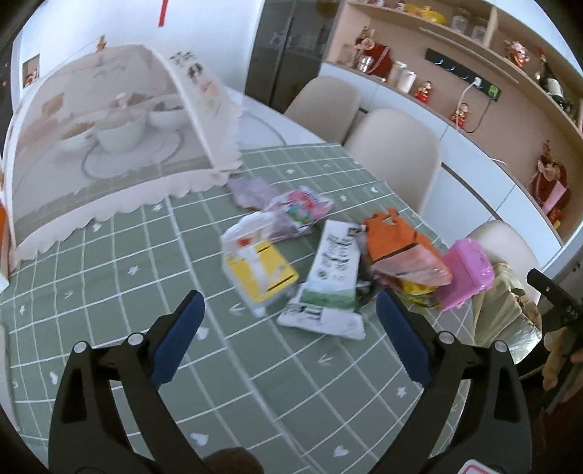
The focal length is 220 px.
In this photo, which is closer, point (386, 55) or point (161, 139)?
point (161, 139)

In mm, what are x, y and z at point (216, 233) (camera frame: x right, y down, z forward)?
(-91, 1, 271)

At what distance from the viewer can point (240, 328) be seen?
20.3 centimetres

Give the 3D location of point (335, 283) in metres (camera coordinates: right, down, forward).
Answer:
(0.047, 0.051, 0.222)

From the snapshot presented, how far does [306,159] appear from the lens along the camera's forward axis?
0.452 metres

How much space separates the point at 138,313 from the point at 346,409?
0.230 metres

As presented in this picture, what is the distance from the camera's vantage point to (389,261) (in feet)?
0.739

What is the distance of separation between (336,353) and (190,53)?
0.614 m

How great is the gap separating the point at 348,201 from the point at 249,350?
0.296 meters

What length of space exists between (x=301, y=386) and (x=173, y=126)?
51.8 centimetres

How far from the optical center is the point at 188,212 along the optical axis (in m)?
0.281

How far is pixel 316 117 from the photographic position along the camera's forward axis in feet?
3.304

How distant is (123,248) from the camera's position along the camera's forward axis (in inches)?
8.55

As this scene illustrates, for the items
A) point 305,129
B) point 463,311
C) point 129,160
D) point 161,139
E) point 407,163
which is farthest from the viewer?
point 407,163

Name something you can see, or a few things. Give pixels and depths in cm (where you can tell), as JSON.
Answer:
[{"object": "orange bag", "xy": [399, 242], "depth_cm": 22.3}, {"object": "mesh food cover", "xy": [106, 145]}, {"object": "green checked tablecloth", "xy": [109, 263], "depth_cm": 19.9}]

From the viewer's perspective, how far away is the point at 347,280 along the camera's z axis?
22.4cm

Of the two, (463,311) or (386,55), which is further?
(386,55)

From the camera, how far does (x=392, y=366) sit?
205 millimetres
